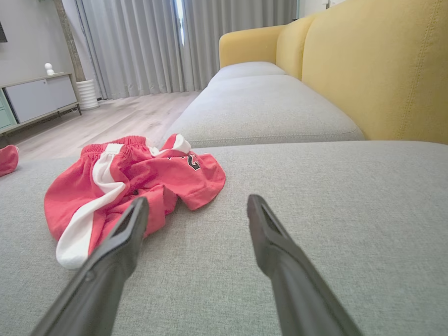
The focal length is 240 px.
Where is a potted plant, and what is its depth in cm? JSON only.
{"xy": [87, 90], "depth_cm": 317.6}
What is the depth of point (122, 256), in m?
0.079
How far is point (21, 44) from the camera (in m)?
2.551
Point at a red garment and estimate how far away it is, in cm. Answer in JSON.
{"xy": [122, 169], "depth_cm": 28.2}
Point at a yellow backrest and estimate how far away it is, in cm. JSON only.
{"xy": [406, 61], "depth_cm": 49.3}
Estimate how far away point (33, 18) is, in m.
2.682
